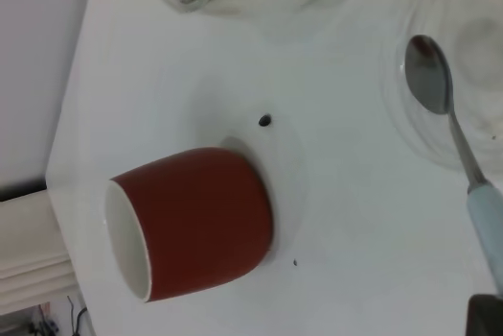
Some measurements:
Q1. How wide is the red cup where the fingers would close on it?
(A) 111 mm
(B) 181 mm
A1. A

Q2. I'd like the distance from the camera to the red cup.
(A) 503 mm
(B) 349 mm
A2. B

